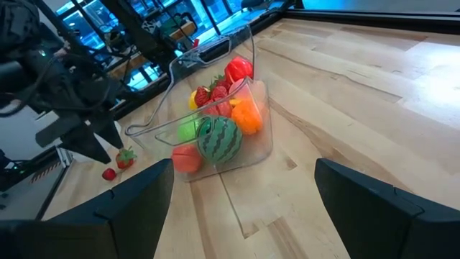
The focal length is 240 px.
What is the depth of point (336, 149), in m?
0.259
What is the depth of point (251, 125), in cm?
31.8
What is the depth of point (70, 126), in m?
0.324
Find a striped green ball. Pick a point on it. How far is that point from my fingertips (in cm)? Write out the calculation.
Where the fingertips would meet: at (252, 169), depth ≈ 10.9 cm
Striped green ball: at (219, 135), depth ≈ 28.7 cm
Forward = object depth − fingertip depth = 28.7 − 10.9 = 17.8 cm
Right of the fingertips ≈ -2.2 cm
Down from the fingertips ≈ -1.1 cm
Straight-line distance = √(forward² + right² + down²) = √(17.8² + (-2.2)² + (-1.1)²) = 18.0 cm
